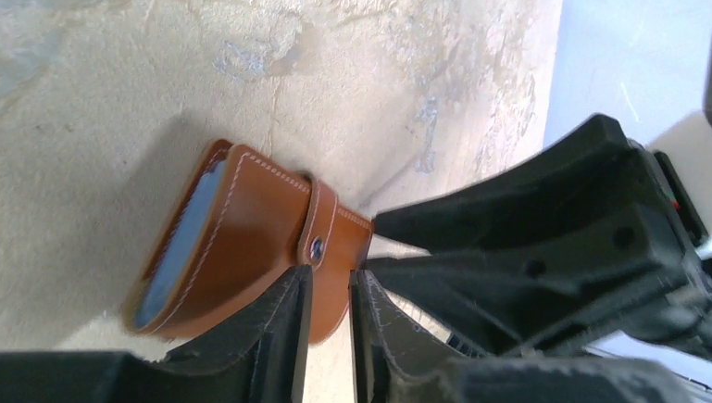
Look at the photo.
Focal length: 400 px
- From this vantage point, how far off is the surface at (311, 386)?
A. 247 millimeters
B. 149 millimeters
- A
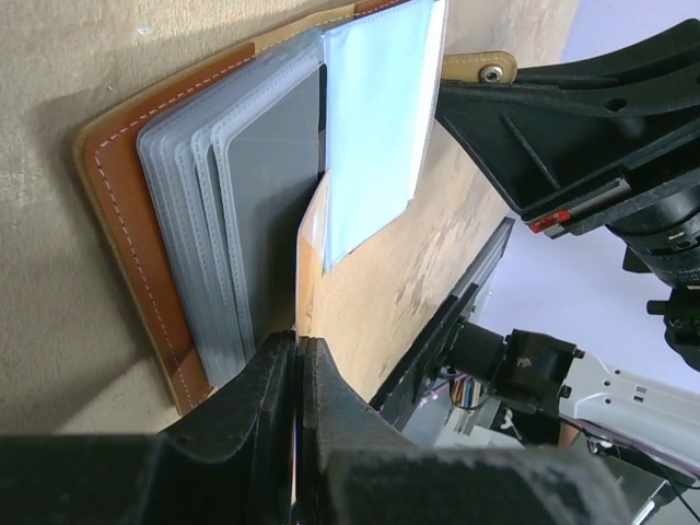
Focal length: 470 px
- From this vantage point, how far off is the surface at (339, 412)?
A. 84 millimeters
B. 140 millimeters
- A
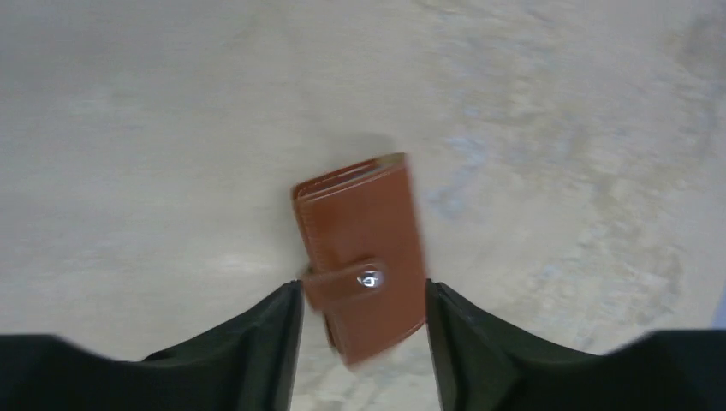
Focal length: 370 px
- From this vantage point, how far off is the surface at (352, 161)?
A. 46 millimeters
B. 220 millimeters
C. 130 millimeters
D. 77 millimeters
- B
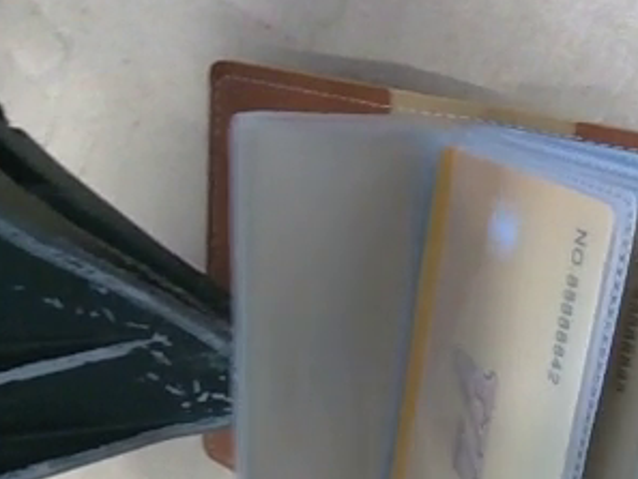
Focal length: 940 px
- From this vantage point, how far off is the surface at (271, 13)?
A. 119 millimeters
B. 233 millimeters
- B
